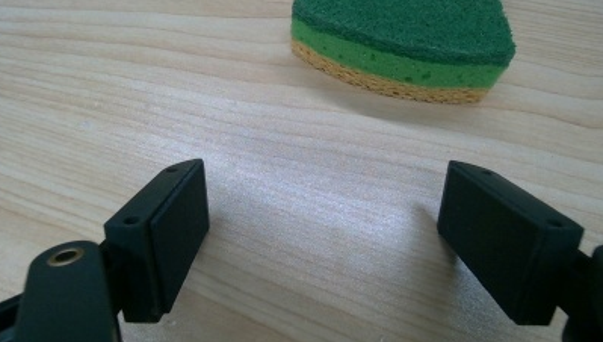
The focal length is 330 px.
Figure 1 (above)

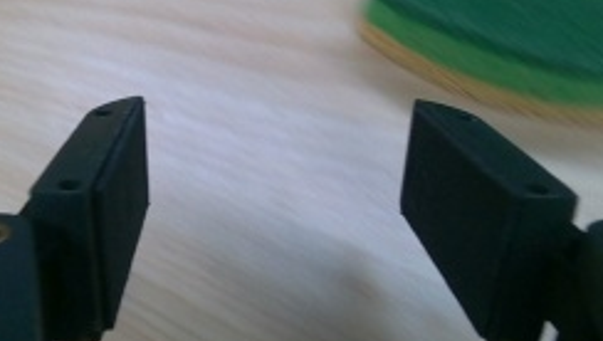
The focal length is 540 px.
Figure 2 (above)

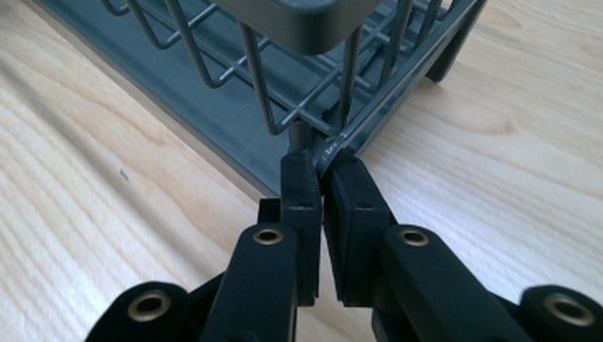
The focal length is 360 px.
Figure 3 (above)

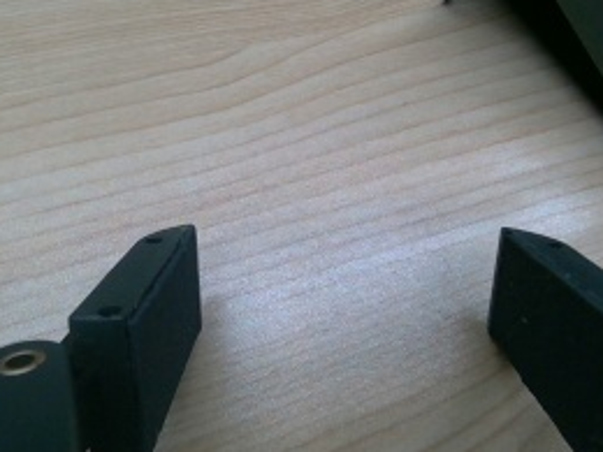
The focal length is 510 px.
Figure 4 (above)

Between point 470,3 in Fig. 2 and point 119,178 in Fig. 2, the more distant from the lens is point 470,3 in Fig. 2.
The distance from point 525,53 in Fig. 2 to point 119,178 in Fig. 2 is 98mm.
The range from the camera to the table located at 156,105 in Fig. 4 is 138mm.
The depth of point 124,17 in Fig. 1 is 149mm.
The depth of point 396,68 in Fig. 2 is 155mm.
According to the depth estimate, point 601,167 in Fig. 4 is 130mm from the camera.
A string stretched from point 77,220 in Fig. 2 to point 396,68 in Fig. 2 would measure 109mm.
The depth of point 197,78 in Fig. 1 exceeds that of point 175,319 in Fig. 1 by 40mm.
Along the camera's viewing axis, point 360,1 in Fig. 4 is 161mm out.
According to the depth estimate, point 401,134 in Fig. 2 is 147mm from the camera.
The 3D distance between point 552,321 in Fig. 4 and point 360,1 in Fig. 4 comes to 123mm.
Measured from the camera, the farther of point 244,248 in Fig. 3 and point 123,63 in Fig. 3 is point 123,63 in Fig. 3.
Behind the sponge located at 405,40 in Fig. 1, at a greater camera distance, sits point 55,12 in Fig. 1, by 41mm.
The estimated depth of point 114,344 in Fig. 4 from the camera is 63mm.
